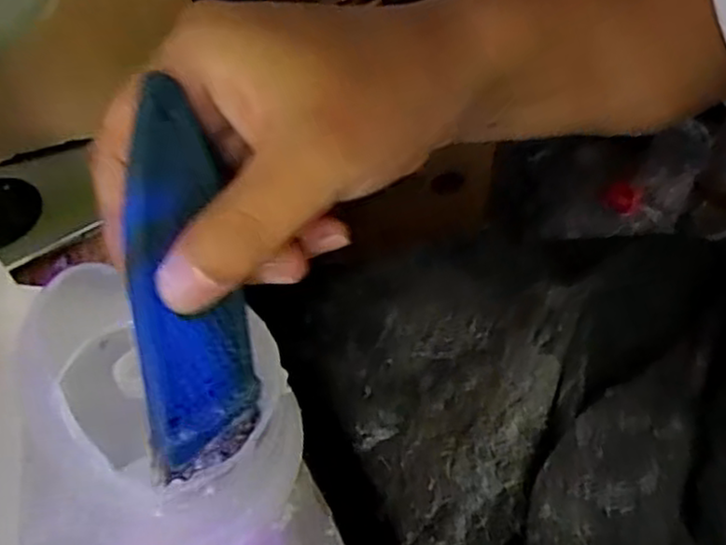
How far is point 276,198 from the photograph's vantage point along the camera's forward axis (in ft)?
0.675

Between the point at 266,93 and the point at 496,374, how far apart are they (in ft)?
0.848

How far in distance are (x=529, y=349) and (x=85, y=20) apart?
28.6 cm

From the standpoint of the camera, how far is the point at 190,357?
23.2 cm

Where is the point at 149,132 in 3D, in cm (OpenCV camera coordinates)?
(-6.0, -3.9, 20.5)

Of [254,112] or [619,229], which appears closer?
[254,112]

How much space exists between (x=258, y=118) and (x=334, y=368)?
26.7 centimetres

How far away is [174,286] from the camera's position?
21.3 centimetres

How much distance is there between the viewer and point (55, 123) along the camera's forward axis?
0.387 meters

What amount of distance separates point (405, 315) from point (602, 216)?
2.426 feet

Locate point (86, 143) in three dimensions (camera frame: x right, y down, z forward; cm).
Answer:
(-15.2, -7.1, 40.1)

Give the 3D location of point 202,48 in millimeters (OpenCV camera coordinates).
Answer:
(-47, -65, 211)

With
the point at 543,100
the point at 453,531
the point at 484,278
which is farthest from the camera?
the point at 484,278

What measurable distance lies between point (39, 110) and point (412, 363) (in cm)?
25.2

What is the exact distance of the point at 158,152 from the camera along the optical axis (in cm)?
20.7

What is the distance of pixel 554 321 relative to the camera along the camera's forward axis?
0.406 metres

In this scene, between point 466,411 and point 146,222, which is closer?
point 146,222

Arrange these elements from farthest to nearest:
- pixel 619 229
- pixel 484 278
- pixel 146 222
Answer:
pixel 619 229, pixel 484 278, pixel 146 222

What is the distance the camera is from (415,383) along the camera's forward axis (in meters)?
0.439

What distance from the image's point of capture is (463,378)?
43.3 centimetres

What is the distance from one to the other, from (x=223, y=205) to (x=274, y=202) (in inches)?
0.60

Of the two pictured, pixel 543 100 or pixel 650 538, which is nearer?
pixel 543 100

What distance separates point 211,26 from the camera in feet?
0.699
